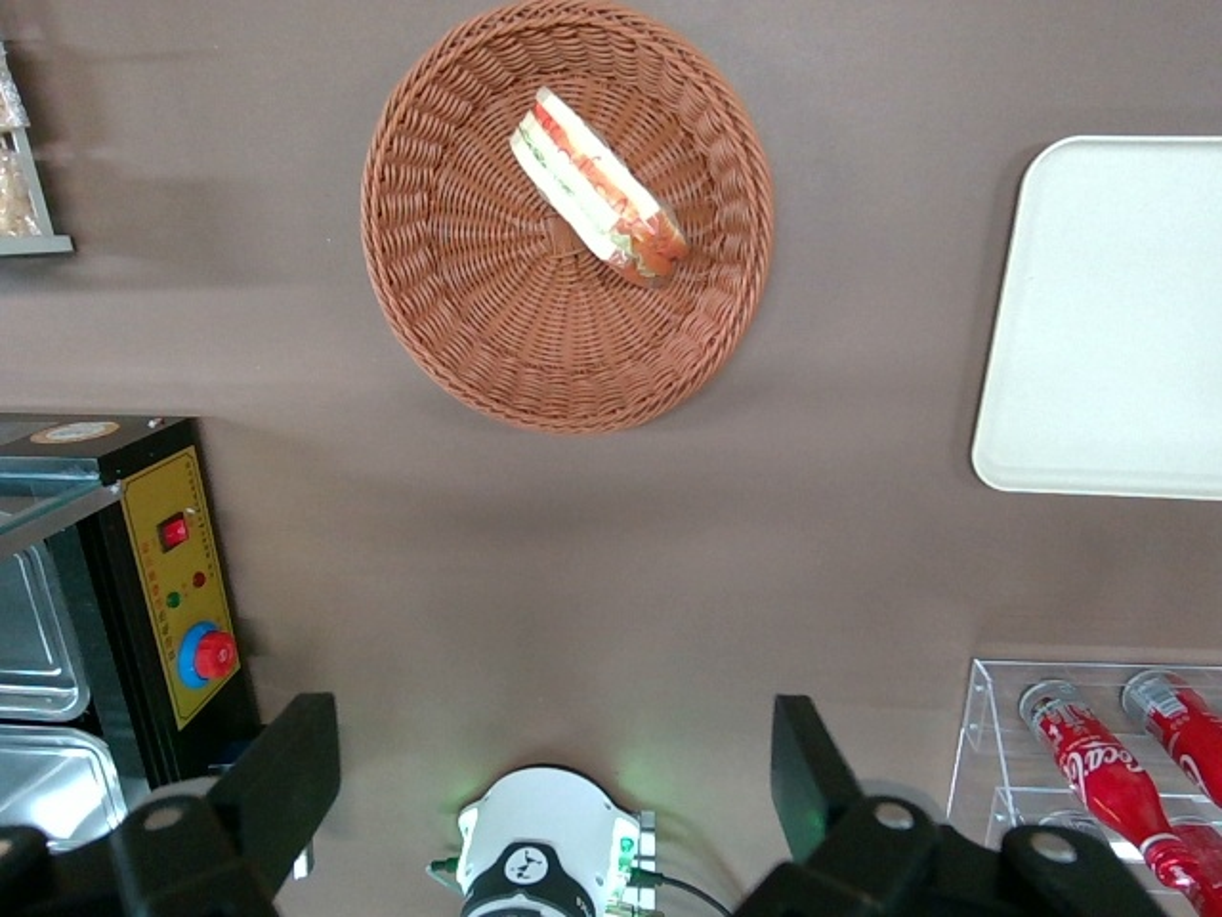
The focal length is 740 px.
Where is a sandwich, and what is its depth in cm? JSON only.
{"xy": [594, 184], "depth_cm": 46.2}
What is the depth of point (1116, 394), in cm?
57.4
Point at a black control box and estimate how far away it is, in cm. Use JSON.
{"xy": [163, 595], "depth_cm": 61.2}
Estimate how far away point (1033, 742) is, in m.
0.679
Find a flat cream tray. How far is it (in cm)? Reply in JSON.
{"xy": [1117, 314], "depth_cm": 55.4}
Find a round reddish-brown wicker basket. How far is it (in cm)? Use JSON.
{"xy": [476, 287], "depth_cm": 58.1}
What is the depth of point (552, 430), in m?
0.571
